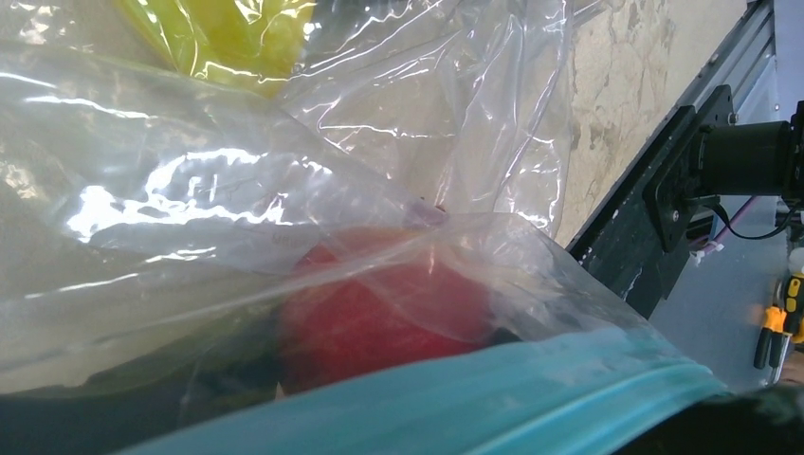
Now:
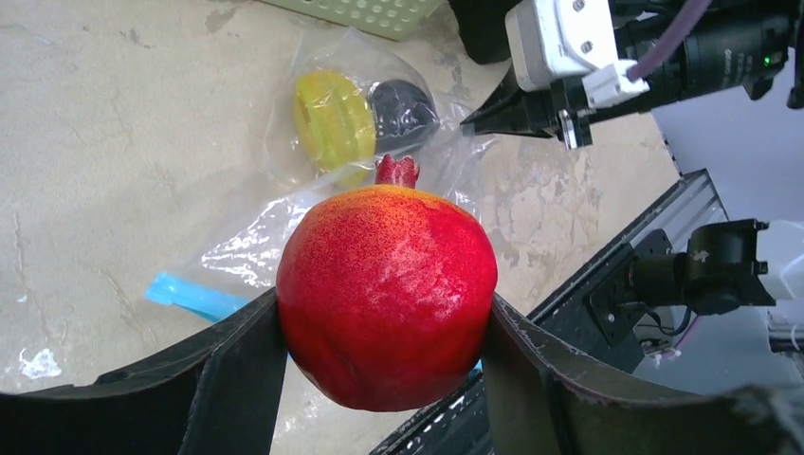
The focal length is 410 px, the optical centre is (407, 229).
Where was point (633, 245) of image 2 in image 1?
[696, 110]
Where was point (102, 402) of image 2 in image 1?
on the gripper
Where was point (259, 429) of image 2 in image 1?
on the gripper
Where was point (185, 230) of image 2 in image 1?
out of view
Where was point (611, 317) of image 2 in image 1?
[675, 214]
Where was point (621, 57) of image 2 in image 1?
out of view
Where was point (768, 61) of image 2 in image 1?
moved
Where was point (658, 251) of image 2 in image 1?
[722, 118]
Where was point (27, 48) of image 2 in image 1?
out of view
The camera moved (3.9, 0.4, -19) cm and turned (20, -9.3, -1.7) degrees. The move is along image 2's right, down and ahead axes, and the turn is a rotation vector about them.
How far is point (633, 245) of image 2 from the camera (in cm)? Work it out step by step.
Same point in image 1: (696, 110)
Lens distortion: small
With the camera's turn undone = (696, 110) rotated by (-20, 9.3, 1.7) degrees = (797, 261)
Shift in x = 797 − 633 = 164 px
Pixels from centre = 797 − 407 = 390 px
Depth = (focal length × move right − pixels from centre × move ahead) ÷ shift = (410 × 3.9 − 390 × (-19)) ÷ 164 = (1599 − (-7410)) ÷ 164 = 9009 ÷ 164 = 54.9 cm
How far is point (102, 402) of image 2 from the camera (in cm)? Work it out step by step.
Same point in image 1: it moves with the camera, so can't triangulate
Estimated depth ≈ 5.2 cm
